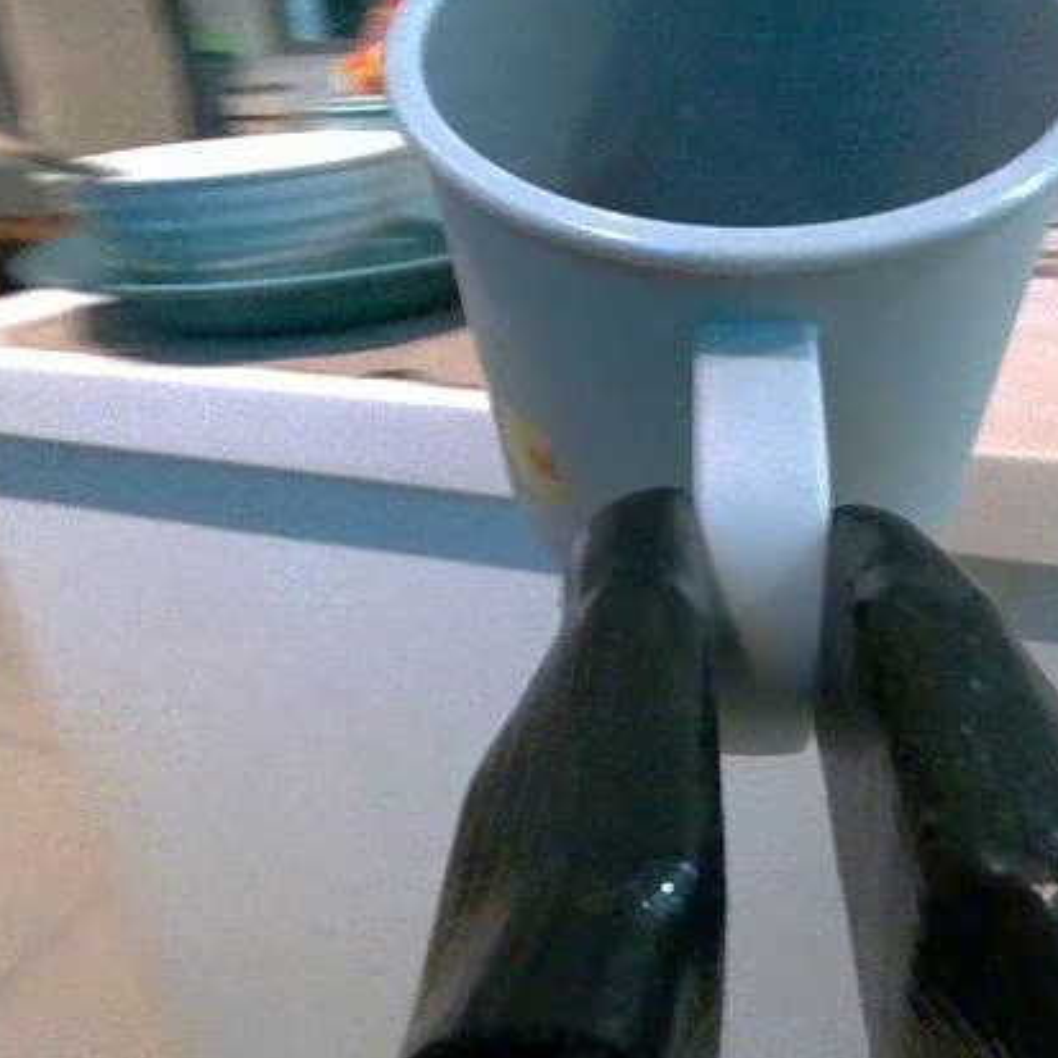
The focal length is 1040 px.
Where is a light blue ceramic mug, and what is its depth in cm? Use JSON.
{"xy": [751, 126], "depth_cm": 15.9}
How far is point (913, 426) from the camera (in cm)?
11.8
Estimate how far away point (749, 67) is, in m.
0.15
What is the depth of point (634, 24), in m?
0.14
